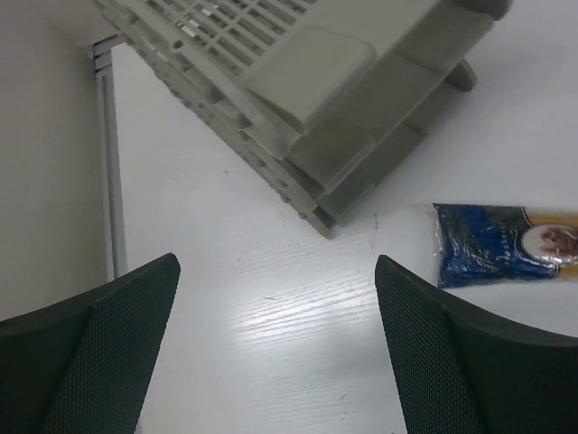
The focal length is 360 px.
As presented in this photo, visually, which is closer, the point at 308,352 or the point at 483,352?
the point at 483,352

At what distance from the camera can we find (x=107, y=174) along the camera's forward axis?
51.1 centimetres

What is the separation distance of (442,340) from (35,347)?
0.09 metres

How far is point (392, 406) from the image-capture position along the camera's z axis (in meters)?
0.34

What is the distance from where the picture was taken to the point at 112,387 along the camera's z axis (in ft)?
0.31

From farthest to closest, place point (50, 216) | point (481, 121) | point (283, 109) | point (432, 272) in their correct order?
point (50, 216) → point (481, 121) → point (432, 272) → point (283, 109)

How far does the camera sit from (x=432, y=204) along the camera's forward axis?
38.6 cm

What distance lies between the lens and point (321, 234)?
0.40 meters

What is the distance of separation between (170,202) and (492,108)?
405 millimetres

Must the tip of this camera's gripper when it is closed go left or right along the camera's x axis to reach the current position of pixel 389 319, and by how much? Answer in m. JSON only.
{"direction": "right", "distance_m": 0.042}

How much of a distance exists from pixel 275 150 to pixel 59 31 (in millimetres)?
546

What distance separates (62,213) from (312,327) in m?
0.34

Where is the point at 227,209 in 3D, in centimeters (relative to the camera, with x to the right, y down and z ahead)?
(-7.7, -1.4, 44.2)

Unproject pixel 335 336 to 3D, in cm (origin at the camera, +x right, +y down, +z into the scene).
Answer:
(4.9, 12.2, 37.3)

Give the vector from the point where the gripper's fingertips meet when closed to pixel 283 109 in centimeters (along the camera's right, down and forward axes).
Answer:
(0.3, -7.8, 4.9)

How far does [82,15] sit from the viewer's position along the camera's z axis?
536mm

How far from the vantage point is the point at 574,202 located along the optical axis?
35.4cm

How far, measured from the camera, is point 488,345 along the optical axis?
6.3cm

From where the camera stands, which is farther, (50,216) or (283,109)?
(50,216)

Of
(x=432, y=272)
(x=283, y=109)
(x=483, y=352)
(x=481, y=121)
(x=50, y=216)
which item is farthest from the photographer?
(x=50, y=216)

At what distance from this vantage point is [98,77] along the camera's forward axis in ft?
1.88

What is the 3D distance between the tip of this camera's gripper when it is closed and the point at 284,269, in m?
0.26

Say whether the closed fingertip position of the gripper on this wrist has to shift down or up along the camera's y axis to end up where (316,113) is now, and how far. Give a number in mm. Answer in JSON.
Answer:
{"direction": "up", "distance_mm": 75}

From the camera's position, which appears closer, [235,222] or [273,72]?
[273,72]

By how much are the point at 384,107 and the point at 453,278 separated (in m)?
0.18

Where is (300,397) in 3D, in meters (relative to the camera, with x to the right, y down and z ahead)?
(0.012, 0.183, 0.365)

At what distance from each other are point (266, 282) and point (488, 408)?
0.35 metres
